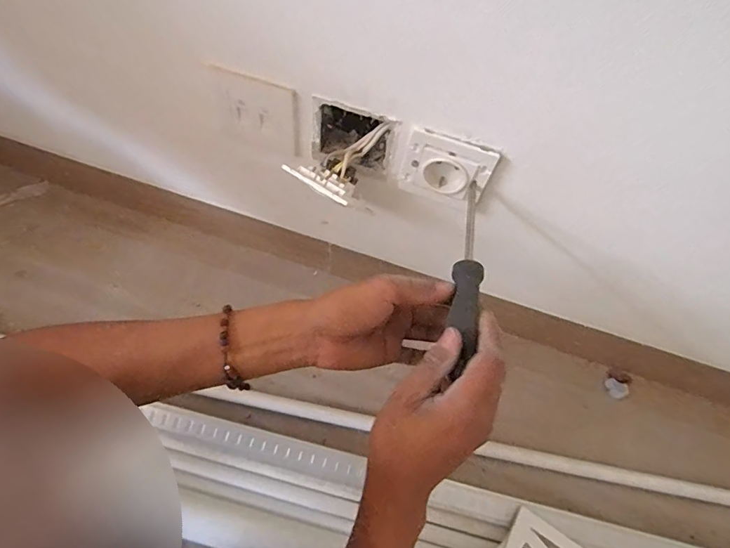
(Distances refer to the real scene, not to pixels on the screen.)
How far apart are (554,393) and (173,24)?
0.675 m

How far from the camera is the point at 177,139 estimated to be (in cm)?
59.0

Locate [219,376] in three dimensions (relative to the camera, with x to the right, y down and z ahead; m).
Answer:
(-0.113, 0.080, 0.350)

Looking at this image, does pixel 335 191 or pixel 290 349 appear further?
pixel 335 191

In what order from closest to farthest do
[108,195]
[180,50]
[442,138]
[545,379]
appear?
[442,138] < [180,50] < [545,379] < [108,195]

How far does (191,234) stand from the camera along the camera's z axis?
2.368ft

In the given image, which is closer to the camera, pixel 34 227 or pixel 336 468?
pixel 336 468

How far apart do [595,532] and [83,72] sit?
83.1 centimetres

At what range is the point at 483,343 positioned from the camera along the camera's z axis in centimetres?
33.1

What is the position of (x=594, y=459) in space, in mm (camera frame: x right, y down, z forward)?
(315, 255, 621)

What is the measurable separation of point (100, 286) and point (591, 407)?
769mm

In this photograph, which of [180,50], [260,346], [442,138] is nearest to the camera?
[260,346]

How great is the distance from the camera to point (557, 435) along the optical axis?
24.99 inches

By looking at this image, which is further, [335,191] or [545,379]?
[545,379]

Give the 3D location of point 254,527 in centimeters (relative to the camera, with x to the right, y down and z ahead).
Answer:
(-12.9, 29.6, 52.5)

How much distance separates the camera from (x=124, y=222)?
29.11 inches

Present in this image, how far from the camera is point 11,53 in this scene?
0.523m

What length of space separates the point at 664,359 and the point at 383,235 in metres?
0.449

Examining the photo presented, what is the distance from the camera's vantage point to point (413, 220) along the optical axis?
56.9 centimetres

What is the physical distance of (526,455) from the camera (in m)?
0.617

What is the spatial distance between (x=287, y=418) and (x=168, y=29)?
490 mm

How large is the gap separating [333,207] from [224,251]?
22.7 centimetres

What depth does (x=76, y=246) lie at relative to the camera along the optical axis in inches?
28.52
